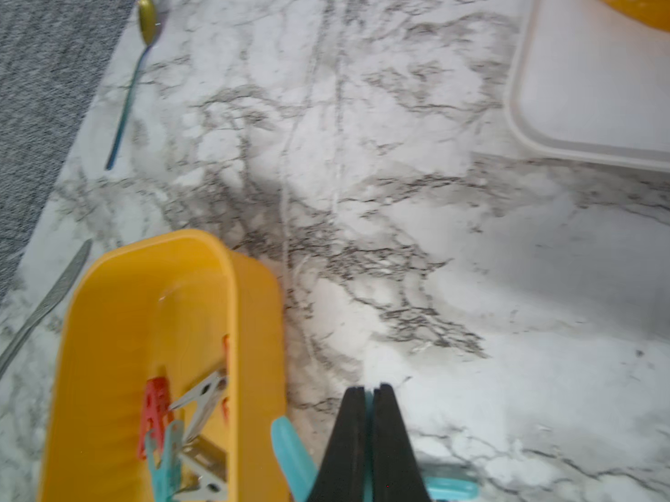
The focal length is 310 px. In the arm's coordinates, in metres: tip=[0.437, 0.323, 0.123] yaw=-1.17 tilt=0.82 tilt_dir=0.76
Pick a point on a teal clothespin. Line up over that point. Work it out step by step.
Teal clothespin: pixel (292, 455)
Going straight down, the gripper lands at: (369, 406)
Error right in the image ≈ -0.023 m
Error up in the image ≈ -0.013 m
Image right, in the arm's axes = (cos(yaw), sin(yaw)) = (cos(-1.17), sin(-1.17)) = (0.390, -0.921)
Image up, in the arm's axes = (-sin(yaw), cos(yaw)) = (0.921, 0.390)
Move = error right · image right + error up · image up = -0.023 · (0.390, -0.921) + (-0.013) · (0.921, 0.390) = (-0.021, 0.016) m
Target = tip + move = (0.437, 0.323) + (-0.021, 0.016) = (0.416, 0.339) m
Distance to move = √((-0.021)² + 0.016²) = 0.026 m
Lined up to begin with (within 0.02 m)? 0.026 ≥ 0.02, so no
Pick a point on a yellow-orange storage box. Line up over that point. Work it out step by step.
Yellow-orange storage box: pixel (254, 322)
Going straight down, the gripper lands at: (369, 406)
Error right in the image ≈ -0.098 m
Error up in the image ≈ 0.024 m
Image right, in the arm's axes = (cos(yaw), sin(yaw)) = (cos(-1.17), sin(-1.17)) = (0.390, -0.921)
Image up, in the arm's axes = (-sin(yaw), cos(yaw)) = (0.921, 0.390)
Move = error right · image right + error up · image up = -0.098 · (0.390, -0.921) + 0.024 · (0.921, 0.390) = (-0.016, 0.100) m
Target = tip + move = (0.437, 0.323) + (-0.016, 0.100) = (0.421, 0.423) m
Distance to move = √((-0.016)² + 0.100²) = 0.101 m
Lined up to begin with (within 0.02 m)? 0.101 ≥ 0.02, so no
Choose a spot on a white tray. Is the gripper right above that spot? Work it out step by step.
White tray: pixel (651, 125)
Going straight down, the gripper lands at: (369, 406)
Error right in the image ≈ 0.133 m
Error up in the image ≈ 0.127 m
Image right, in the arm's axes = (cos(yaw), sin(yaw)) = (cos(-1.17), sin(-1.17)) = (0.390, -0.921)
Image up, in the arm's axes = (-sin(yaw), cos(yaw)) = (0.921, 0.390)
Move = error right · image right + error up · image up = 0.133 · (0.390, -0.921) + 0.127 · (0.921, 0.390) = (0.169, -0.073) m
Target = tip + move = (0.437, 0.323) + (0.169, -0.073) = (0.606, 0.250) m
Distance to move = √(0.169² + (-0.073)²) = 0.184 m
Lined up (within 0.02 m)? 0.184 ≥ 0.02, so no
